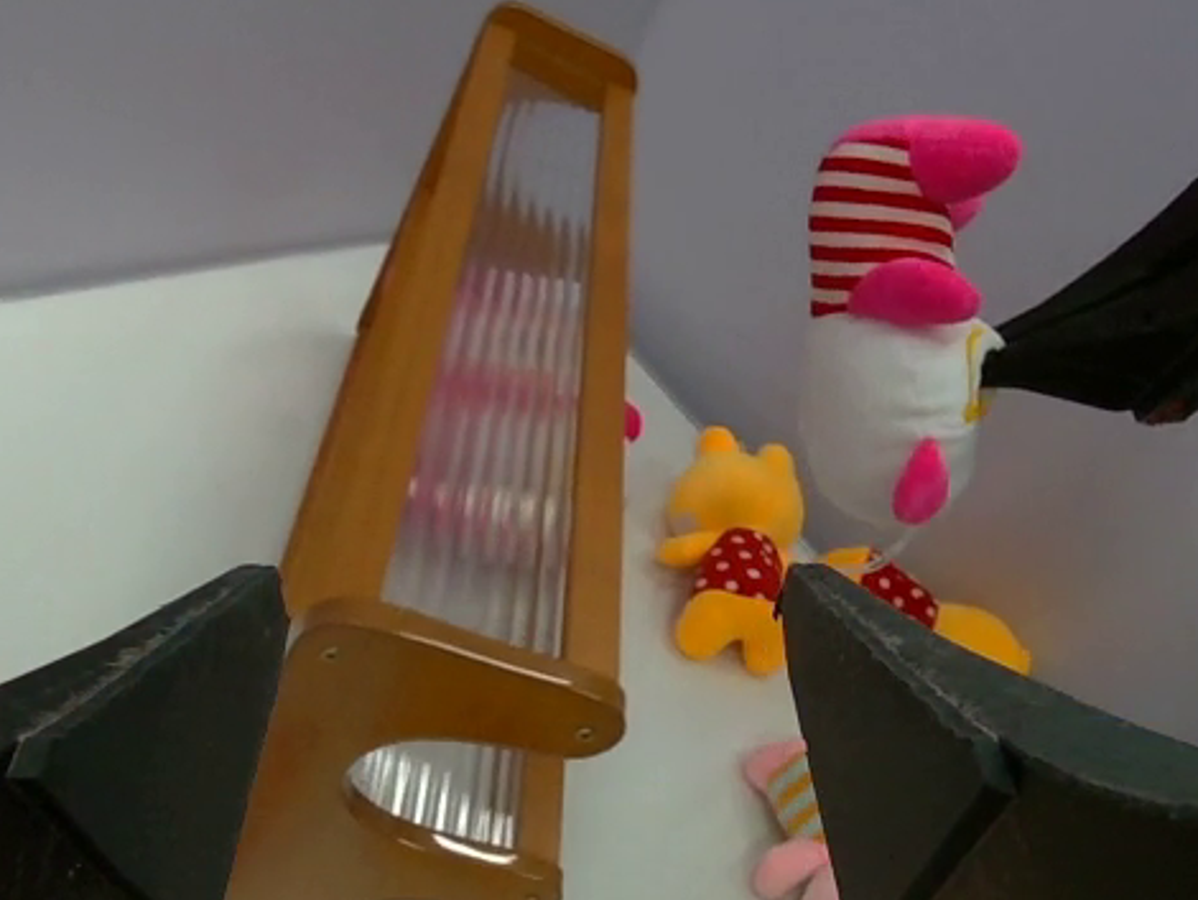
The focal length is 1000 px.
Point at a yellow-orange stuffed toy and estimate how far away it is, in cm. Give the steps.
Location: (735, 508)
Opposite edges: (715, 653), (741, 448)
Size in pixels = sqrt((741 - 715)**2 + (653 - 448)**2) = 207 px
Real size ~ 16.9 cm
Depth = focal length * real size / size in pixels = 1000 * 16.9 / 207 = 81.6 cm
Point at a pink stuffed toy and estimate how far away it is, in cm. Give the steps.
Location: (901, 342)
Opposite edges: (879, 525), (922, 117)
Size in pixels = sqrt((922 - 879)**2 + (525 - 117)**2) = 410 px
Real size ~ 16.7 cm
Depth = focal length * real size / size in pixels = 1000 * 16.7 / 410 = 40.7 cm
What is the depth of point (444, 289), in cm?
43.1
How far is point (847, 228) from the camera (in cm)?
41.1
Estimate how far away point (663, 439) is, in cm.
92.3
